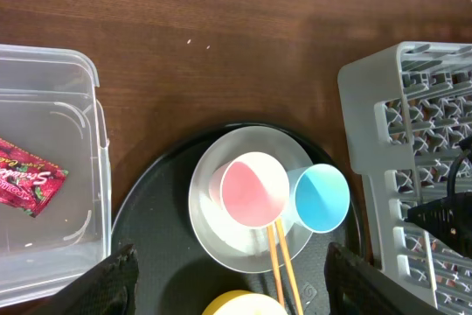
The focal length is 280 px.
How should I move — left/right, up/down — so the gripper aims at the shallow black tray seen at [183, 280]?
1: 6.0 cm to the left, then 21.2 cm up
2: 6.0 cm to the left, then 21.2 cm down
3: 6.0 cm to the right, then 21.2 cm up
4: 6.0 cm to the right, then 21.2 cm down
2
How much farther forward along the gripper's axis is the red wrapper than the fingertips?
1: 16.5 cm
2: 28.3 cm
1
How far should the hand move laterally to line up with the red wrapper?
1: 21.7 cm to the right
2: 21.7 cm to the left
2
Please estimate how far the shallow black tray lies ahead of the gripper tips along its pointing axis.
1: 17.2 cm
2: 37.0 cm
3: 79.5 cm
1
